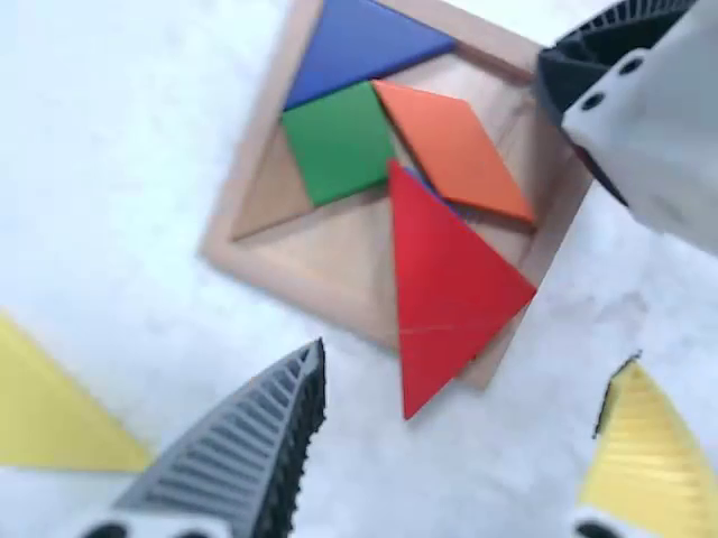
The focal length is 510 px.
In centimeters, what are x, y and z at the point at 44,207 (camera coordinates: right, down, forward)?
(-13.0, -2.6, 21.0)

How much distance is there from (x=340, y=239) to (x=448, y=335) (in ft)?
0.181

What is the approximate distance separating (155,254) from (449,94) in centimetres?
13.2

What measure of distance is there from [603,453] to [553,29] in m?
0.152

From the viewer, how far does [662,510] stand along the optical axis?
0.079 metres

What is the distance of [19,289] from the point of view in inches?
8.45

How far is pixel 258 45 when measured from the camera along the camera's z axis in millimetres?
193

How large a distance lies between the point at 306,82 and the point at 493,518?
7.24 inches

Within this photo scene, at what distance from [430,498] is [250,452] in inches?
5.44

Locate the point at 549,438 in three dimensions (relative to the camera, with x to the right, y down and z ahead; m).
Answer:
(0.073, 0.065, 0.195)

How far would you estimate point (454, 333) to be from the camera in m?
0.190

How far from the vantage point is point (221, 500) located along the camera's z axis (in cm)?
8.0

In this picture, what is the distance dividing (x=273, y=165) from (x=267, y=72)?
0.036 m

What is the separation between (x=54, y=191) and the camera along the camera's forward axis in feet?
0.686

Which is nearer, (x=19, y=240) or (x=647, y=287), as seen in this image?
(x=647, y=287)

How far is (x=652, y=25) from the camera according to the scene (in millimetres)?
146

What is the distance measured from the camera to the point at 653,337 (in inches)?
7.42

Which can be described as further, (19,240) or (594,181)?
(19,240)

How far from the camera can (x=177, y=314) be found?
0.684 feet

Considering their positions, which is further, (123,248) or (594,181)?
(123,248)

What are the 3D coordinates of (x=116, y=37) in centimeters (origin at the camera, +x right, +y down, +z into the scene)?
(-9.5, -9.2, 20.0)
